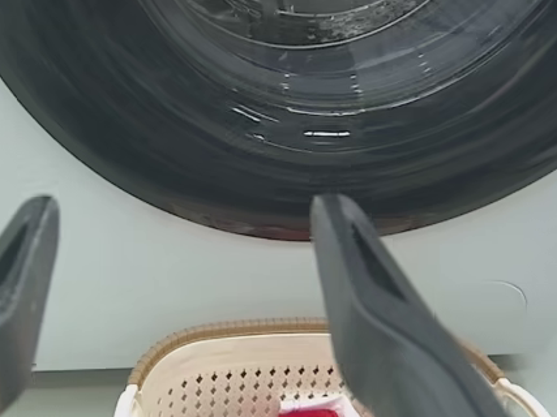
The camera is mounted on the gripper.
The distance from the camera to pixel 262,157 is 46.4 cm.
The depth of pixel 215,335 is 50.4 cm.
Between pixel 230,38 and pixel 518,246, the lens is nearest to pixel 230,38.
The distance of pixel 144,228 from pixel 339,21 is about 22.1 cm.
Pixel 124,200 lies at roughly 48.4 cm from the camera.
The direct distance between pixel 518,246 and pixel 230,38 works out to 31.9 cm.
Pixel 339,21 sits 48.4 cm from the camera.
